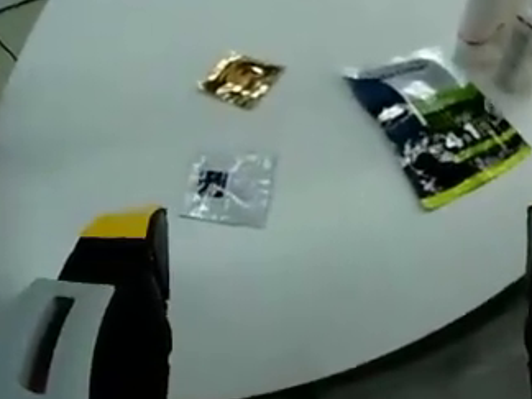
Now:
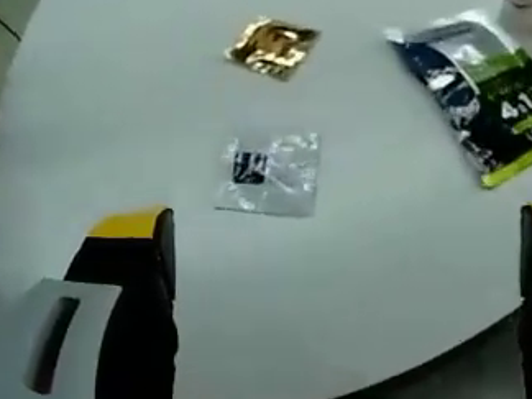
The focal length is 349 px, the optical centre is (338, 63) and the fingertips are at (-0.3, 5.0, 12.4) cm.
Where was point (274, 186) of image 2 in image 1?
[232, 200]
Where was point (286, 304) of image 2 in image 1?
[238, 302]
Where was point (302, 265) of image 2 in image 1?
[254, 268]
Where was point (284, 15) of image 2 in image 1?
[254, 52]
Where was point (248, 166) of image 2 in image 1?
[211, 182]
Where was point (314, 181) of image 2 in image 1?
[268, 197]
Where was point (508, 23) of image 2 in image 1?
[461, 59]
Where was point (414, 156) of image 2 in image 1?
[361, 181]
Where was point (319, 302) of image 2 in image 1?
[267, 302]
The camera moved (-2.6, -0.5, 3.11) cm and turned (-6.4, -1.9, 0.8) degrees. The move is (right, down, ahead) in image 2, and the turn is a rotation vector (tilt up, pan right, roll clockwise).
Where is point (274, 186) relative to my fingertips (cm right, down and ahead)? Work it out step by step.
In image 1: (232, 200)
Lens distortion: too large to triangulate
Depth ≈ 21.0 cm
Right of the camera ≈ -4.1 cm
Down from the camera ≈ 7.8 cm
Offset = (right, down, depth) - fingertips = (-4.1, 7.8, 21.0) - (-0.3, 5.0, 12.4) = (-3.8, 2.8, 8.6) cm
If I closed now, would that point be between the fingertips? no
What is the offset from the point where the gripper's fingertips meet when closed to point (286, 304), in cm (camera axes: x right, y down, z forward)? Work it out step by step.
In image 1: (238, 302)
Lens distortion: too large to triangulate
Depth ≈ 15.8 cm
Right of the camera ≈ -2.9 cm
Down from the camera ≈ 13.4 cm
Offset = (right, down, depth) - fingertips = (-2.9, 13.4, 15.8) - (-0.3, 5.0, 12.4) = (-2.6, 8.4, 3.4) cm
If I closed now, would that point be between the fingertips? no
